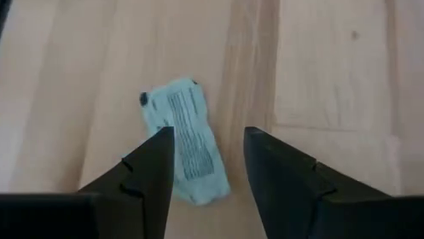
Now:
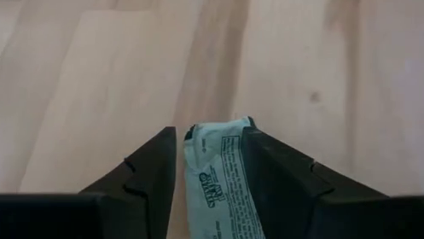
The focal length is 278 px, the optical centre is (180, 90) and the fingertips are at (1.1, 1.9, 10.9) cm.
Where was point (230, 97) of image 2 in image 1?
[274, 48]
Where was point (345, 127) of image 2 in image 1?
[386, 61]
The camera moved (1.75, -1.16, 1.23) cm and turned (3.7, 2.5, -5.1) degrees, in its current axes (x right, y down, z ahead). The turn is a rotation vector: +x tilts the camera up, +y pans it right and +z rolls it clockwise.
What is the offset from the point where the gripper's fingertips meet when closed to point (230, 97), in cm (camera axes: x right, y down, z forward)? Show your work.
In image 1: (274, 48)
Lens distortion: small
Corrected for the turn = (274, 48) rotated by (-3.7, -2.5, 5.1) degrees = (263, 74)
Parallax in x = 263 − 230 = 33 px
Pixels from centre = 263 − 180 = 83 px
Depth = (focal length × move right − pixels from centre × move ahead) / parallax = (278 × 1.75 − 83 × 1.23) / 33 = (486.5 − 102.09) / 33 = 384.41 / 33 = 11.6 cm
Right of the camera = (x − centre x) × depth / focal length = (230 − 180) × 11.6 / 278 = 2.1 cm
Down from the camera = (y − centre y) × depth / focal length = (97 − 90) × 11.6 / 278 = 0.3 cm
From the fingertips = (right, down, depth) − fingertips = (2.1, 0.3, 11.6) − (1.1, 1.9, 10.9) = (1.0, -1.6, 0.7) cm
Between the fingers? maybe
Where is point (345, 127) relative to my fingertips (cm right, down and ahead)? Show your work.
In image 1: (386, 61)
Lens distortion: small
Corrected for the turn = (386, 61) rotated by (-3.7, -2.5, 5.1) degrees = (368, 97)
Parallax in y = 97 − 127 = -30 px
Pixels from centre = 97 − 90 = 7 px
Depth = (focal length × move down − pixels from centre × move ahead) / parallax = (278 × (-1.16) − 7 × 1.23) / (-30) = (-322.48 − 8.61) / (-30) = -331.09 / (-30) = 11.0 cm
Right of the camera = (x − centre x) × depth / focal length = (345 − 180) × 11.0 / 278 = 6.5 cm
Down from the camera = (y − centre y) × depth / focal length = (127 − 90) × 11.0 / 278 = 1.5 cm
From the fingertips = (right, down, depth) − fingertips = (6.5, 1.5, 11.0) − (1.1, 1.9, 10.9) = (5.4, -0.4, 0.1) cm
Between the fingers? no
